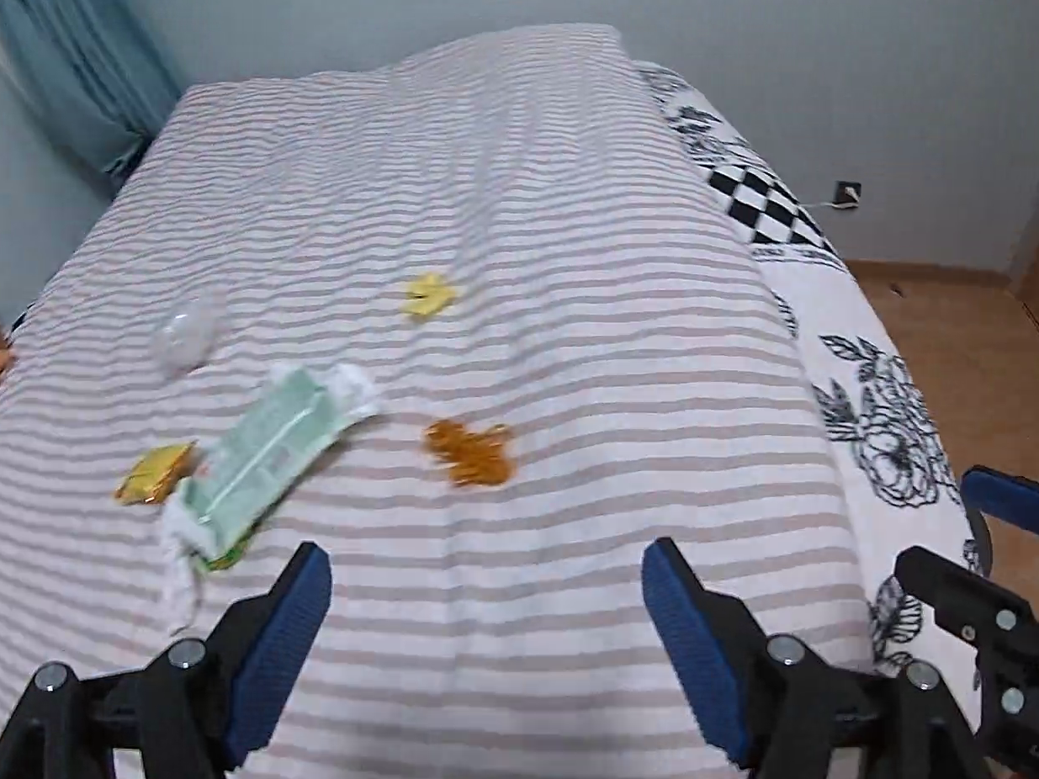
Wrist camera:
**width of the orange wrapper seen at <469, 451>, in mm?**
41 mm

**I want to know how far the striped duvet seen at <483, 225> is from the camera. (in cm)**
50.6 cm

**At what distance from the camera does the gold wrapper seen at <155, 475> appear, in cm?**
34.9 cm

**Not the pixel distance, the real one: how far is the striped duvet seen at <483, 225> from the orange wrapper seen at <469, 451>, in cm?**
27.4 cm

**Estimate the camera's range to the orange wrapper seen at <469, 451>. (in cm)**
34.4 cm

